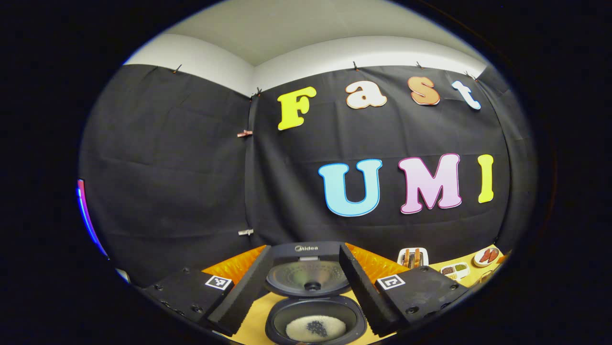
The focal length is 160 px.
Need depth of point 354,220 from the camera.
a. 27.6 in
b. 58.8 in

a.

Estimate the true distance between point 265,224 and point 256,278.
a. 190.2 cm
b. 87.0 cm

b.

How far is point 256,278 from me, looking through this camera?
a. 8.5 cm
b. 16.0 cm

a.

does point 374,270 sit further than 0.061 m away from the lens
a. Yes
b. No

a.

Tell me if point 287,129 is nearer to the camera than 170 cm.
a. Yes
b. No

a.

